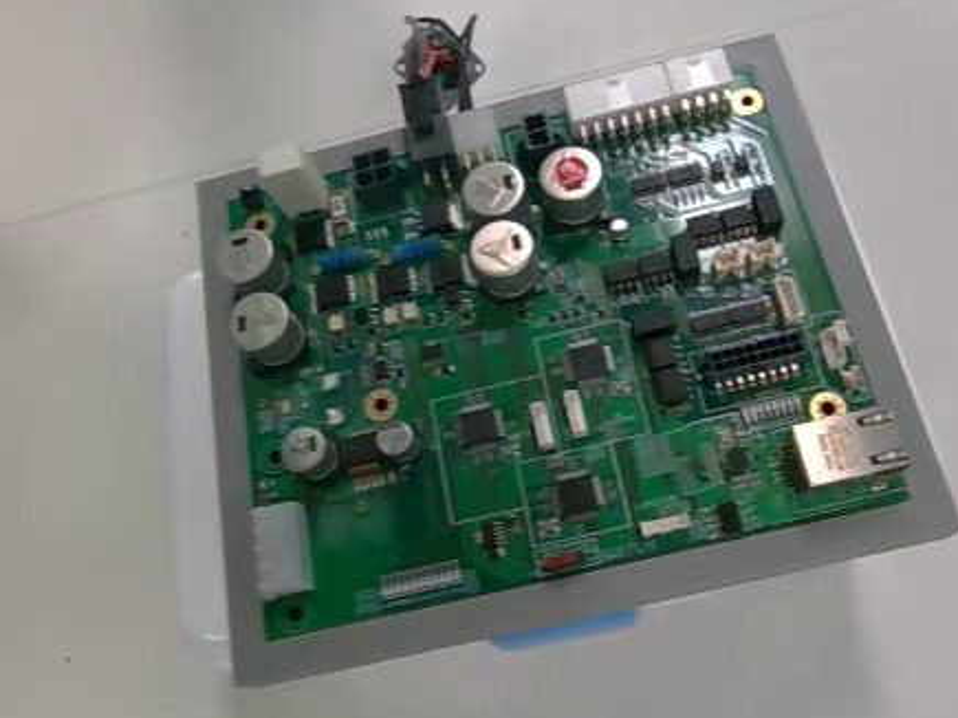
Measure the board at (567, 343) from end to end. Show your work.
Physical span ≈ 17.3 cm
Edges: (245, 413), (837, 286)
Apparent span = √((837 − 245)² + (413 − 286)²) = 605 px
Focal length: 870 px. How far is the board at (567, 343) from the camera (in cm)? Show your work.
Depth = focal length × physical span / apparent span = 870 × 17.3 / 605 = 24.9 cm
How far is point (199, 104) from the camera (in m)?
0.48
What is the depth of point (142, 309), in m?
0.44
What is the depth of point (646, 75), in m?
0.26
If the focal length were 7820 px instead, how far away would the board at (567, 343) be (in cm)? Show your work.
Depth = focal length × physical span / apparent span = 7820 × 17.3 / 605 = 223.6 cm
